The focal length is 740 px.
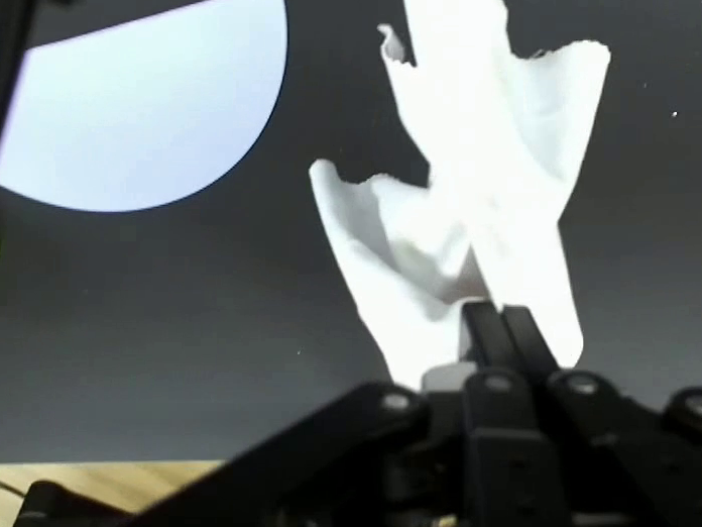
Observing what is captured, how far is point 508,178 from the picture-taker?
18.1 cm

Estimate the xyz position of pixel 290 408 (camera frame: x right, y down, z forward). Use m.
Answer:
(-0.051, 0.124, 0.635)

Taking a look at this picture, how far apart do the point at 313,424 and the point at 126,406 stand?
1.838 feet

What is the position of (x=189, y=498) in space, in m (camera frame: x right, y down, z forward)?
(-0.021, 0.031, 0.097)

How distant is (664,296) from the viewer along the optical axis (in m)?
0.565

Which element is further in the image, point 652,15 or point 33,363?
point 33,363

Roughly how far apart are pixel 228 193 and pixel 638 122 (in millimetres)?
279

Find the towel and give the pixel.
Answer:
(487, 134)

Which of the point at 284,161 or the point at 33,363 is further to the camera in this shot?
the point at 33,363

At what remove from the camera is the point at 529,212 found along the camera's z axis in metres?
0.179

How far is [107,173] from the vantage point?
505mm

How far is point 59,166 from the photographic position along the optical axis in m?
0.502

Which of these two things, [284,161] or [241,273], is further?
[241,273]

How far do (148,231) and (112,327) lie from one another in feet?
0.326

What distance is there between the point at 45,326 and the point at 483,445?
546 millimetres

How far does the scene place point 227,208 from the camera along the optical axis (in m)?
0.521

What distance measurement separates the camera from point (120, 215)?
524mm

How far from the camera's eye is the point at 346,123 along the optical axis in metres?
0.484
